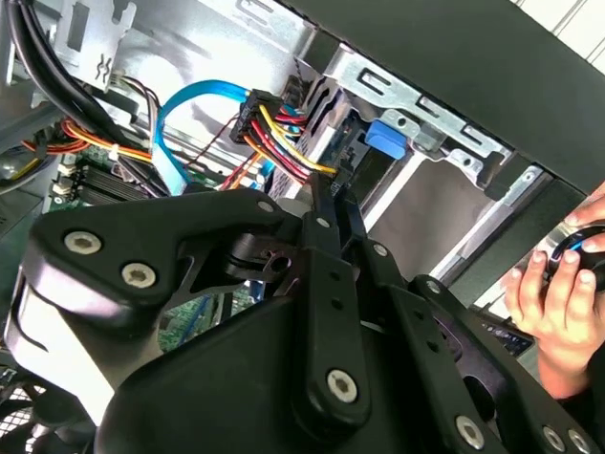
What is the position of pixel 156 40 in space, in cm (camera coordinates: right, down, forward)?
(-10.8, -13.8, 27.6)

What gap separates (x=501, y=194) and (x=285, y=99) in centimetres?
15.9

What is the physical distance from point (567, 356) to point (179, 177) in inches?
19.50

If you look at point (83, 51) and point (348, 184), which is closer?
point (348, 184)

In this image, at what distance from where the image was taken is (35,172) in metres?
0.301

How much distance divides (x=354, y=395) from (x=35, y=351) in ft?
0.208

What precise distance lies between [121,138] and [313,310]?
19.4 cm

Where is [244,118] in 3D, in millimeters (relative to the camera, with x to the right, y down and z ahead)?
(-24, -45, 157)

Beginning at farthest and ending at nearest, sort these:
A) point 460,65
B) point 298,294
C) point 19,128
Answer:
point 19,128, point 460,65, point 298,294

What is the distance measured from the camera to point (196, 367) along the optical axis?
6.3 cm

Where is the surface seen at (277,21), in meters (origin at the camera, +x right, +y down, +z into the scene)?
(-0.008, -0.068, 0.123)

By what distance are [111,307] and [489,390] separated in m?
0.092

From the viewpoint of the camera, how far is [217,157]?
1.077 ft

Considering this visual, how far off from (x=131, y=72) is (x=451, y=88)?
0.825ft

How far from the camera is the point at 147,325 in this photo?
0.070 m

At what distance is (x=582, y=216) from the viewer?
0.352 metres

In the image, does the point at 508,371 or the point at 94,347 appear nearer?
the point at 94,347

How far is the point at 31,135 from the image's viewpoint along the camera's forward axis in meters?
0.229

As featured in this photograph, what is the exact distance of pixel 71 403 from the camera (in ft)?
1.093

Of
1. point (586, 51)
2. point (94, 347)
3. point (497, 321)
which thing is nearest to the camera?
point (94, 347)

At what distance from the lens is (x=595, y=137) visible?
0.144m

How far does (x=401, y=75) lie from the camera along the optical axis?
13.1cm

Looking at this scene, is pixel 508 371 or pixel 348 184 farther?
pixel 348 184
